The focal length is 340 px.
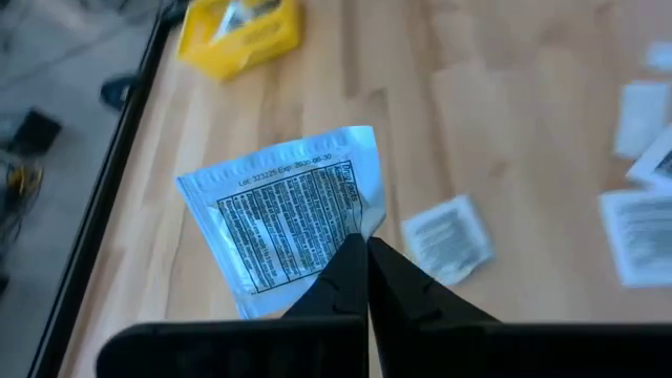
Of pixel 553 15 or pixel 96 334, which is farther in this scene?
pixel 96 334

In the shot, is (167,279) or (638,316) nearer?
(638,316)

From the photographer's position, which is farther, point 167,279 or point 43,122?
point 43,122

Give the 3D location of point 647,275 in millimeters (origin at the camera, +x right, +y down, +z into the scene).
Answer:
(169, 46, 185)

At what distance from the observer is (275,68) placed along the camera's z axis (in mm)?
406

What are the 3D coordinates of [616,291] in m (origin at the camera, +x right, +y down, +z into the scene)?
(0.155, 0.056, 0.188)

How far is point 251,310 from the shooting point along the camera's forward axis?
111 mm

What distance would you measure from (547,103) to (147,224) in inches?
15.96

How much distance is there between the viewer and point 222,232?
10.4cm

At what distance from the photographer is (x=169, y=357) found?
0.036 m

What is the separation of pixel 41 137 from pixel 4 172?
1.098ft

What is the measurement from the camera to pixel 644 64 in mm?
233

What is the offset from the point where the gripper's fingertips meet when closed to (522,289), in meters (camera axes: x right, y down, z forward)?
(0.102, 0.041, 0.098)

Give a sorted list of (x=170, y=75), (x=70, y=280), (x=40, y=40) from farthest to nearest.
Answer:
(x=40, y=40)
(x=170, y=75)
(x=70, y=280)

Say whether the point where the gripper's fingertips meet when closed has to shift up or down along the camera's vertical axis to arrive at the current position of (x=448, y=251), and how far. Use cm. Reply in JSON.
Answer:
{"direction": "down", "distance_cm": 2.2}

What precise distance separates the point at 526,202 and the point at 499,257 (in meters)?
0.043

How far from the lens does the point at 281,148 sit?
0.103 m

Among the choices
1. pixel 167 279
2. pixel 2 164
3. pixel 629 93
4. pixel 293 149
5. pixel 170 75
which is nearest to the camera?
pixel 293 149

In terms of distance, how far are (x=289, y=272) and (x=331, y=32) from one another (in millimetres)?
353

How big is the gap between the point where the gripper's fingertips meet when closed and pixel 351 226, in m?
0.010

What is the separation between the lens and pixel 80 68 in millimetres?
2920

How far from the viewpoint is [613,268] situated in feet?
0.633

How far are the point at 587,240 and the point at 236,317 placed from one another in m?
0.259

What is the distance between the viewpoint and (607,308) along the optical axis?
0.187 m

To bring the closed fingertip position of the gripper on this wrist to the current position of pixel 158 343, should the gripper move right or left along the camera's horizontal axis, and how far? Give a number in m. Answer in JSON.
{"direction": "left", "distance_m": 0.029}

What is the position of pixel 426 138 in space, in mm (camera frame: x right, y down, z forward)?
(72, -44, 281)

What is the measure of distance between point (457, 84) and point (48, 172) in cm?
300.9
